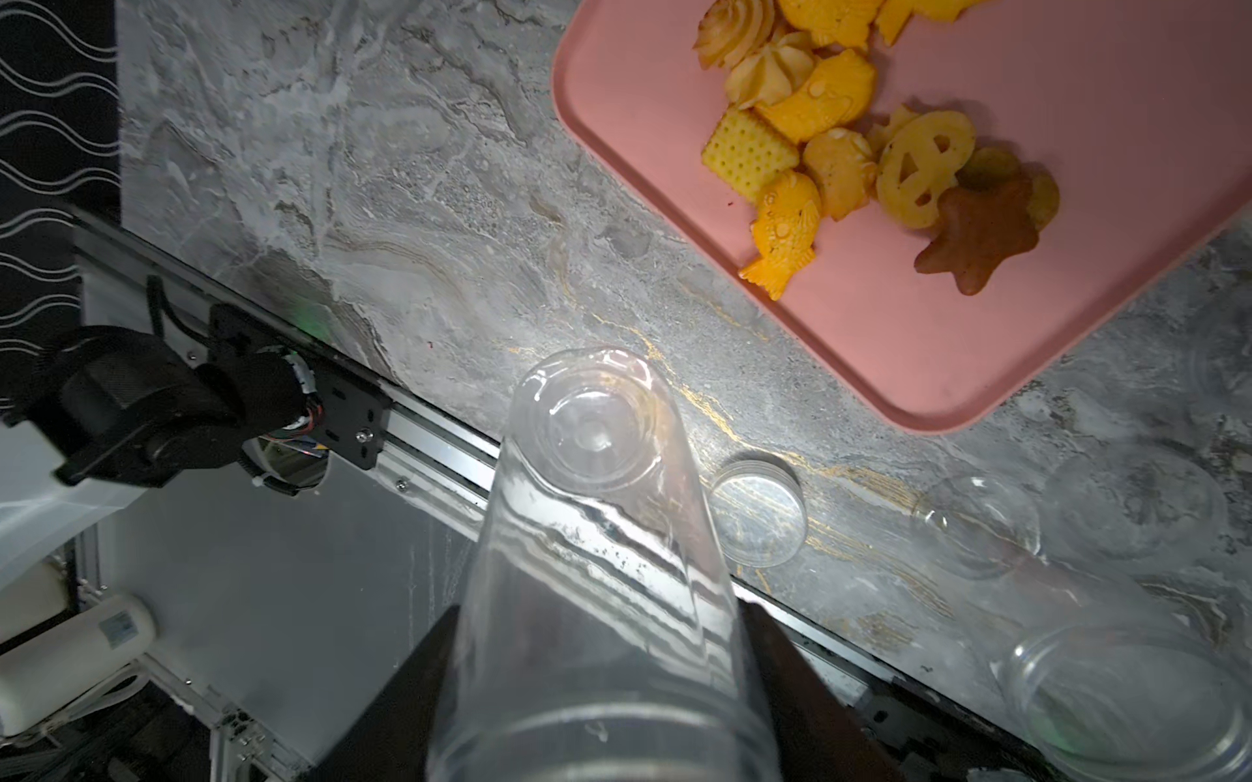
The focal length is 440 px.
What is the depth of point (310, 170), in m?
0.345
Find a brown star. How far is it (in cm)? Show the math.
Pixel: (988, 232)
Edges: (966, 189), (983, 286)
Size in the image = sqrt((983 - 966)^2 + (286 - 189)^2) = 98 px
Actual size: about 4.4 cm
Distance from the camera = focal length * actual size / size in the image = 440 * 4.4 / 98 = 19.8 cm
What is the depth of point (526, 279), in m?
0.310
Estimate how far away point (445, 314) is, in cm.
33.7
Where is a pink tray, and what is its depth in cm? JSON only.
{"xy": [1110, 88], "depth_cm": 19.9}
